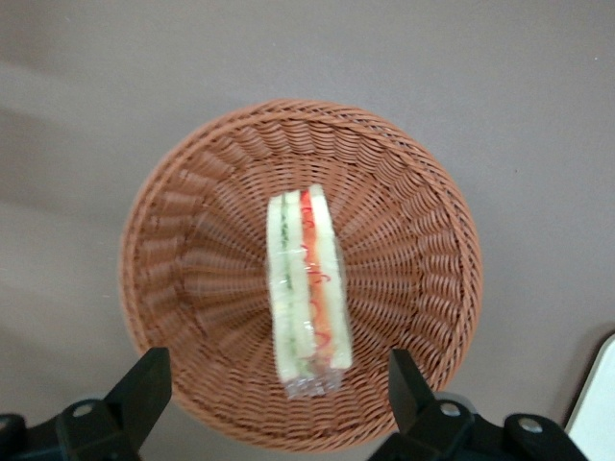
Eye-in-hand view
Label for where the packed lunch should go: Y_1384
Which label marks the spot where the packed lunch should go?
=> The packed lunch should go to the spot labelled Y_1384.
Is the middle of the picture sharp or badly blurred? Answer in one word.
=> Sharp
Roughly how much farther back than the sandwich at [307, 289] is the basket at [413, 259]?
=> 7.8 cm
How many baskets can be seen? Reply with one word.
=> One
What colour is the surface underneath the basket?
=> The surface under the basket is grey.
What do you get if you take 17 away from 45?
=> Taking 17 away from 45 leaves 28.
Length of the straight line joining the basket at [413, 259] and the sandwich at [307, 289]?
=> 12.2 cm
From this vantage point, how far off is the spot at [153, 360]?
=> 13.3 cm
